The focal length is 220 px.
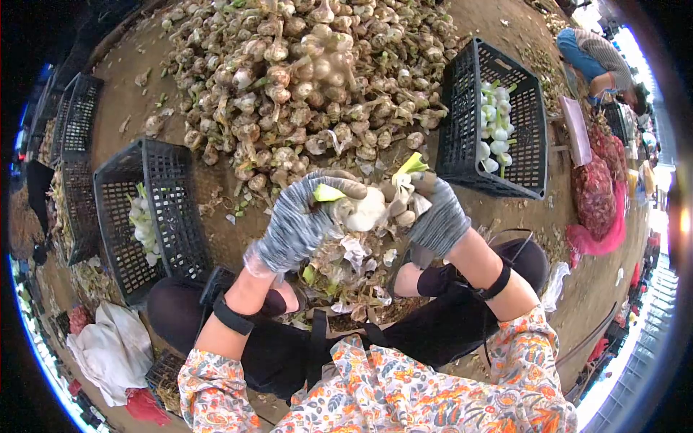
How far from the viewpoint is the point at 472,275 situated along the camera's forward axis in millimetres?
263

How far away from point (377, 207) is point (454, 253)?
5.01 inches

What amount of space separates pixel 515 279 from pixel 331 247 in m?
0.447

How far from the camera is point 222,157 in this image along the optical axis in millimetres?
599

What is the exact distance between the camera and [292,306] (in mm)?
552

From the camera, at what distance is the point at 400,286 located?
1.923 ft

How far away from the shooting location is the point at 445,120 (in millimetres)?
617

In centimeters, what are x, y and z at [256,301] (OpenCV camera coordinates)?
(-11.1, 10.2, 24.7)

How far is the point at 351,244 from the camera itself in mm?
590

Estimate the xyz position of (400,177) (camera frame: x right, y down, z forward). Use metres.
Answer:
(0.063, -0.048, 0.247)

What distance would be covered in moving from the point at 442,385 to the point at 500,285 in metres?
0.158

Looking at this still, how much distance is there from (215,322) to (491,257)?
37.1 cm

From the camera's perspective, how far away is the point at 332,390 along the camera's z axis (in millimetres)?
228

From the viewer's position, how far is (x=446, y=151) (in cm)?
60.9

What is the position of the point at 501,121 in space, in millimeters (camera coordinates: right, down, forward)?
(519, -327, 546)

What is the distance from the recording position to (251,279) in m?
0.230

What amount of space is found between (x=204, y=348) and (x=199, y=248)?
449 mm
